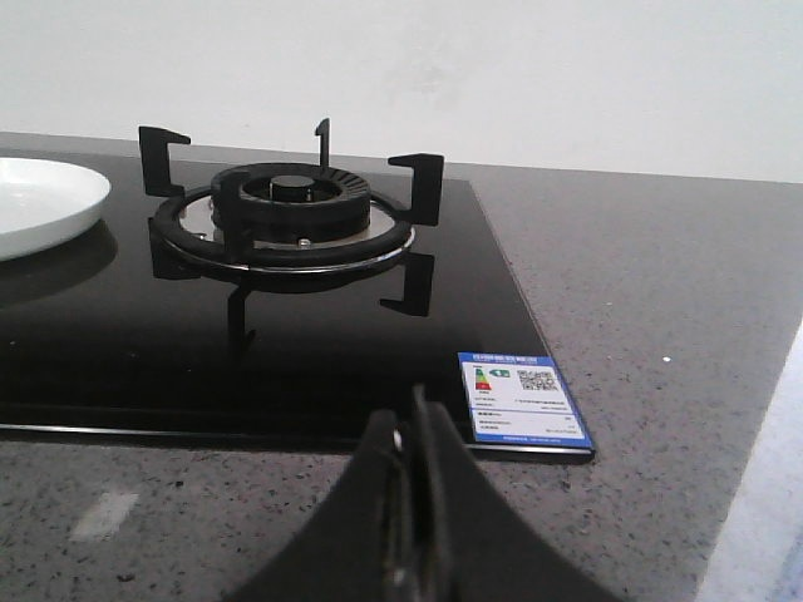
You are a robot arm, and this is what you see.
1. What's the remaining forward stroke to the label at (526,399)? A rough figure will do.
5 inches
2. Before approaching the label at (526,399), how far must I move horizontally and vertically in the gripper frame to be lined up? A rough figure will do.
right by 2 inches; down by 3 inches
